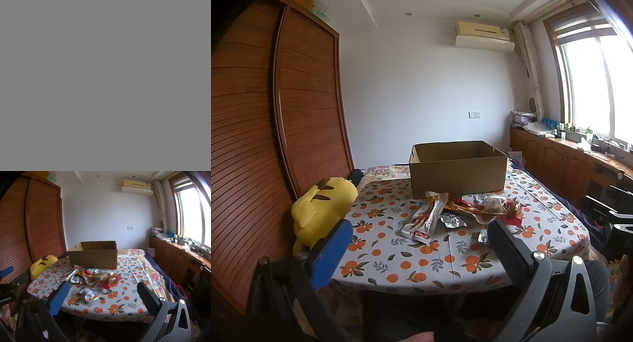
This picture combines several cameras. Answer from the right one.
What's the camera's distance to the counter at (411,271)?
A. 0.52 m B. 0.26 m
B
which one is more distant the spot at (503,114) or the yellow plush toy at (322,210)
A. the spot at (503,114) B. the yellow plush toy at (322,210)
A
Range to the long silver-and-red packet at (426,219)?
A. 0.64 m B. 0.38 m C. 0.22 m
B
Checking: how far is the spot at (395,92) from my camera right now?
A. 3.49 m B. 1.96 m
B
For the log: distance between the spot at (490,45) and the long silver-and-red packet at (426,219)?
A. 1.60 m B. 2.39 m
B
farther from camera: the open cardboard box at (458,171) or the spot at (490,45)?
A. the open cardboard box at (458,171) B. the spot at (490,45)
B
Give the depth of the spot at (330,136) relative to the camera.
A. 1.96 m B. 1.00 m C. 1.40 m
B
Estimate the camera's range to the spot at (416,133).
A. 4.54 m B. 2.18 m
B
